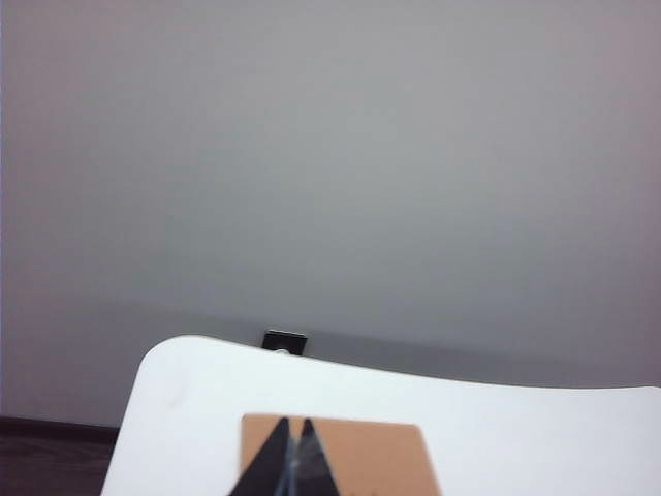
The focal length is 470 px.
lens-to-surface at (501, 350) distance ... 41 inches.
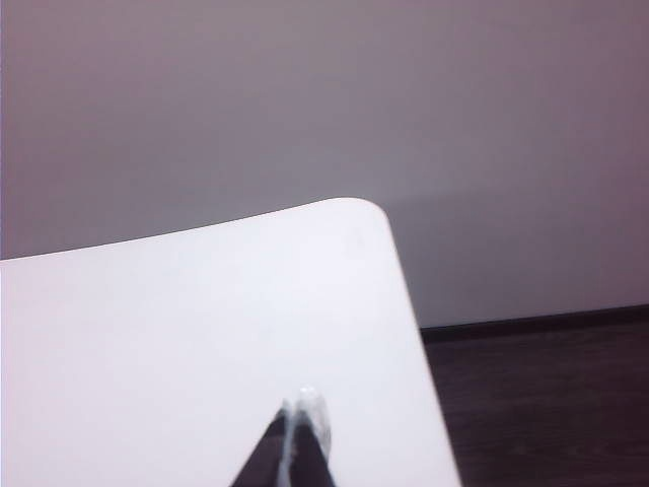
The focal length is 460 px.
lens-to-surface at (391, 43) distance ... 28 inches.
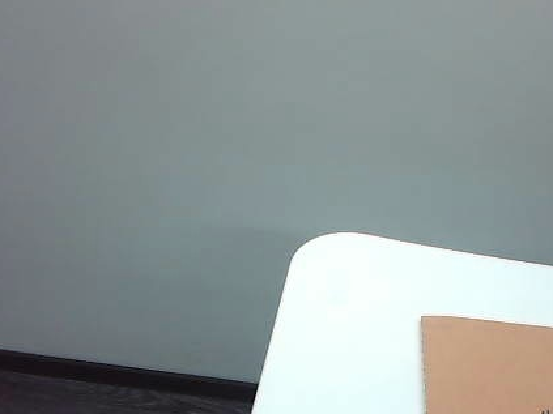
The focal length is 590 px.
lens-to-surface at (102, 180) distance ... 38 inches.
